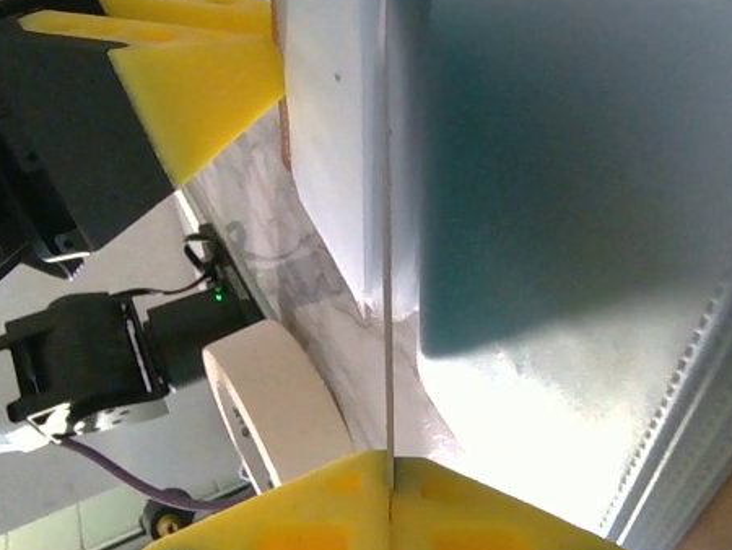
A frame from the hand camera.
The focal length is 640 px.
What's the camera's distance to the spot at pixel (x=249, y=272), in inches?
Depth: 16.1 in.
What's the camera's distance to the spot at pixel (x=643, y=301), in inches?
Depth: 2.9 in.
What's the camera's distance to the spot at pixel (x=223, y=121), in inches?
Depth: 6.1 in.
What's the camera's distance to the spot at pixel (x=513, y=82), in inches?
Depth: 3.1 in.
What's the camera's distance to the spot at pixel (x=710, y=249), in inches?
Depth: 2.5 in.
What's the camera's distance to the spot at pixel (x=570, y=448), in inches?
Depth: 4.0 in.
